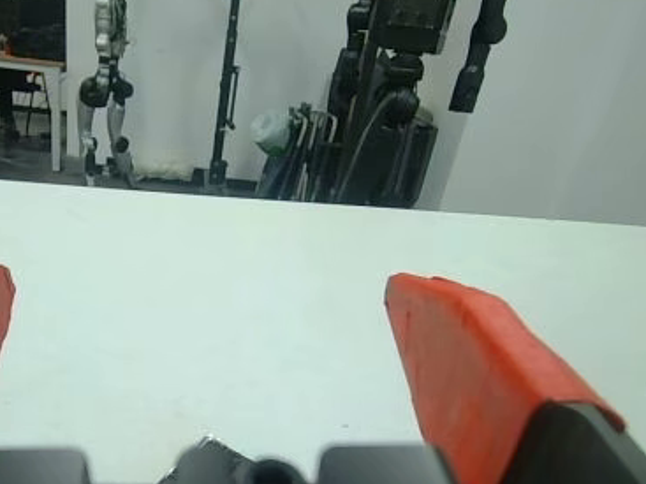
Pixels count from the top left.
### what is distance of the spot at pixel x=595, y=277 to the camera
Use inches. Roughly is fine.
Its depth is about 23in.

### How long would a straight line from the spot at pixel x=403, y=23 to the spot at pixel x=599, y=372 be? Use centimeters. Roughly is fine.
Looks like 152cm.

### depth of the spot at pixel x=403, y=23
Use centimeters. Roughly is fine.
It's about 173cm away.

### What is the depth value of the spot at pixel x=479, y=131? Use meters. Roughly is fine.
That's 2.85m.

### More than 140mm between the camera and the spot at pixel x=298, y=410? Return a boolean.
True

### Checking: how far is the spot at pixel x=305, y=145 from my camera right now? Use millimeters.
Approximately 2651mm.

